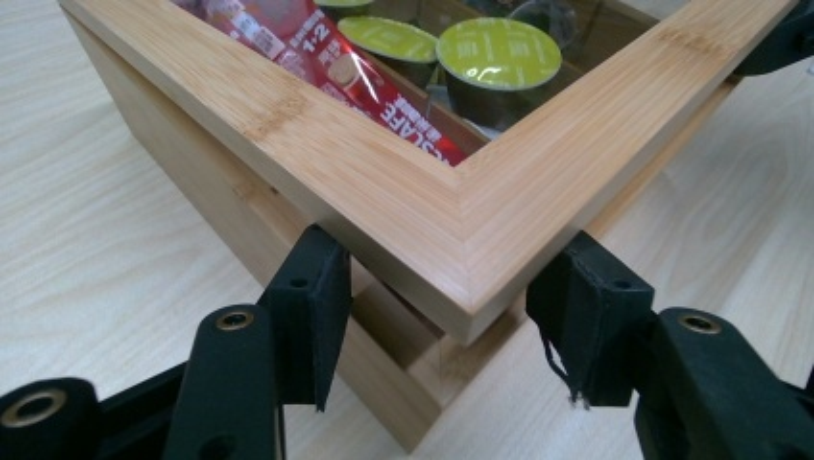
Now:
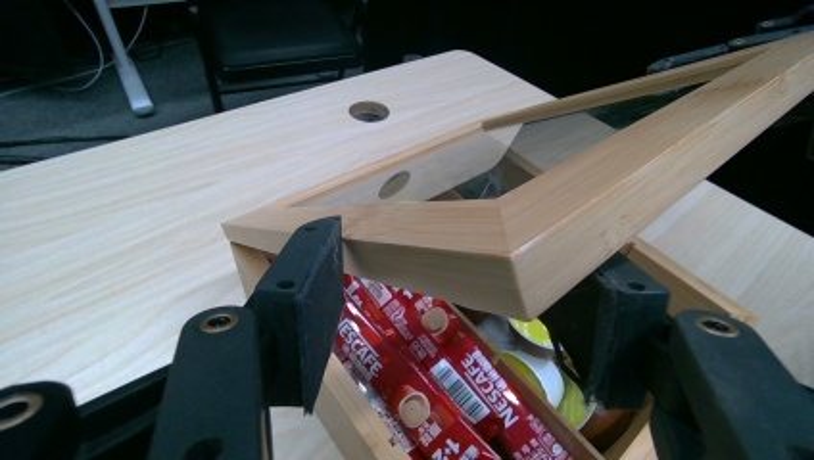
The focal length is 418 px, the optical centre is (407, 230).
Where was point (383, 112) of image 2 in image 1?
out of view
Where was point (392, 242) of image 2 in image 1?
moved
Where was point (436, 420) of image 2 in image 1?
hidden
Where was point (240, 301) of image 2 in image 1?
[120, 126]
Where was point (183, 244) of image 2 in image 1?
[41, 71]
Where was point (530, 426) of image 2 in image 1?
hidden
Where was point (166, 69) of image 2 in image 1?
out of view
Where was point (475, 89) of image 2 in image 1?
out of view
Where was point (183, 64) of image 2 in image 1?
out of view
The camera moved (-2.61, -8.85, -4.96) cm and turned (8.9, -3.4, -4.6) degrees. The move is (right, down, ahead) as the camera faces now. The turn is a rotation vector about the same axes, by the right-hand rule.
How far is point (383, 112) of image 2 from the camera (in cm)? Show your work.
Match in image 1: out of view, so can't triangulate
Depth by eye: about 52.9 cm
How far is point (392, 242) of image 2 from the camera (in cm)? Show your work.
Match in image 1: it moved, so can't triangulate
Depth by eye: about 9.3 cm
